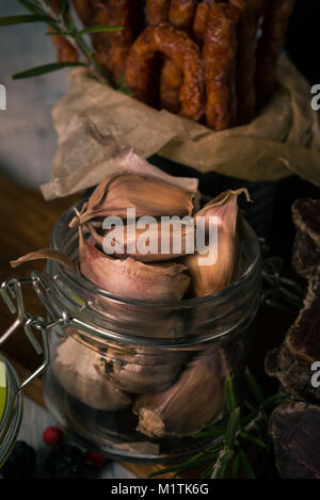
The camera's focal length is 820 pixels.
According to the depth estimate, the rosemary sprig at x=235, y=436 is 28.8cm from the camera.
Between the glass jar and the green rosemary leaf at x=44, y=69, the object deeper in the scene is the green rosemary leaf.
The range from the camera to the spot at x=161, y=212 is 29.0cm.
